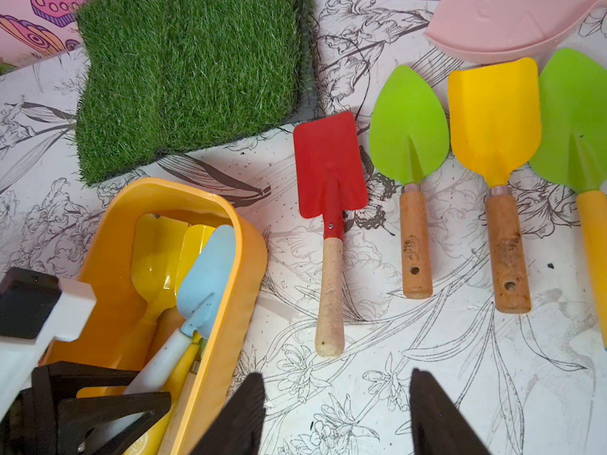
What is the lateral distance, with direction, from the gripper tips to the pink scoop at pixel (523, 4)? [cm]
Right by 16.8cm
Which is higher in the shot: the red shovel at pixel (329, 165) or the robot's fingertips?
The red shovel at pixel (329, 165)
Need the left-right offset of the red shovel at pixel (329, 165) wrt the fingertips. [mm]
Left by 10mm
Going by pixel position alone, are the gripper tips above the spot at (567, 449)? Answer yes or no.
Yes
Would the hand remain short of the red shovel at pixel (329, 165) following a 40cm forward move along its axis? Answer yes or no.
No
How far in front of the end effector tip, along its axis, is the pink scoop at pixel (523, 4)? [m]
~0.271m
